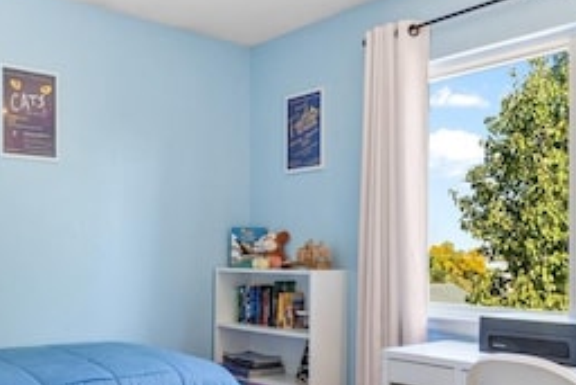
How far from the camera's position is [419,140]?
332cm

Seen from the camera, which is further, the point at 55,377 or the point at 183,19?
the point at 183,19

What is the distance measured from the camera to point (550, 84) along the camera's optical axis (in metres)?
3.14

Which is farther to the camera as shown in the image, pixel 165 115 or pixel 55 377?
pixel 165 115

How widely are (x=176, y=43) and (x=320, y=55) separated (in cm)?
84

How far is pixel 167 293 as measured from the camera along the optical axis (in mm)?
3868

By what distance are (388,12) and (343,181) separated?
0.88 m

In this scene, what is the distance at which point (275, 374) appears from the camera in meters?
3.82

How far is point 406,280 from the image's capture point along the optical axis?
3.23 metres

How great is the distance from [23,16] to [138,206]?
112cm

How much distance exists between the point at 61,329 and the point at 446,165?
2110 millimetres

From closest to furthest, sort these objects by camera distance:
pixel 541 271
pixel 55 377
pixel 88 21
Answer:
1. pixel 55 377
2. pixel 541 271
3. pixel 88 21

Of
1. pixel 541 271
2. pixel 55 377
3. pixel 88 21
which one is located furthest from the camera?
pixel 88 21

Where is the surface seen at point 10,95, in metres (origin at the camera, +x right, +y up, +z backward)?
(-1.37, 0.47, -3.32)

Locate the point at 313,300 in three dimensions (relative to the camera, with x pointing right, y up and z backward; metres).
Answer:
(0.12, -0.56, -3.50)

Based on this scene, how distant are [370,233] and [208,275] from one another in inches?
44.9

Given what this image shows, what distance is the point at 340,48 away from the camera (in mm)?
3868

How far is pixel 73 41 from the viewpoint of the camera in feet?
11.8

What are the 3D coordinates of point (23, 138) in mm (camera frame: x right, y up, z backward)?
(-1321, 261, -3354)

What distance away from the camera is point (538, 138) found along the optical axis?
10.4 ft

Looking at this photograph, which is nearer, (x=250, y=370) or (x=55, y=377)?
(x=55, y=377)

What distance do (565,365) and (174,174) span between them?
2.36 meters

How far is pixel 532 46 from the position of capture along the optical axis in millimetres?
3139
